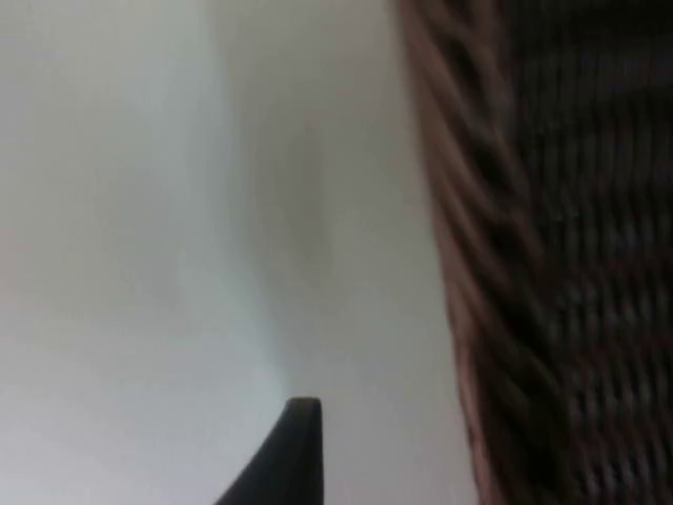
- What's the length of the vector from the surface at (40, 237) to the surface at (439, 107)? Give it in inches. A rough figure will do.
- around 4 inches
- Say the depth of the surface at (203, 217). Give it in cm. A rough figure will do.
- around 16 centimeters
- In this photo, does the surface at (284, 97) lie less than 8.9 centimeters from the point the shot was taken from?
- no
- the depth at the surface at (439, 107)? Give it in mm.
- around 170 millimeters
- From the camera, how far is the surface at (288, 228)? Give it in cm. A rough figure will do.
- around 17 centimeters
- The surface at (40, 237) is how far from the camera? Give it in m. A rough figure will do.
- around 0.15 meters
